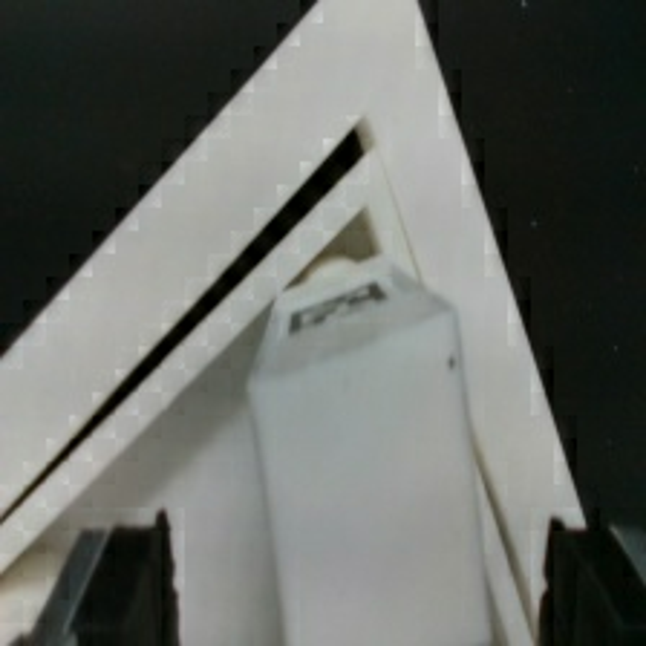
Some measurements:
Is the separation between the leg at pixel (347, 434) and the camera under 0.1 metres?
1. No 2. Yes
2
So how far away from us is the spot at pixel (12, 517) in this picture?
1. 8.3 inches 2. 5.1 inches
2
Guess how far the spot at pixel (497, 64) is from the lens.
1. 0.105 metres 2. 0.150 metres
2
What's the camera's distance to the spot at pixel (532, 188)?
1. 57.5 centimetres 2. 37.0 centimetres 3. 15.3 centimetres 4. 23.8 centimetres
3
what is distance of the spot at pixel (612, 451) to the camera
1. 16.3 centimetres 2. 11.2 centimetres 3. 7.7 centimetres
1
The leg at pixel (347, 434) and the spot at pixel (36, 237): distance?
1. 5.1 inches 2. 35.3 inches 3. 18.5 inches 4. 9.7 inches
1
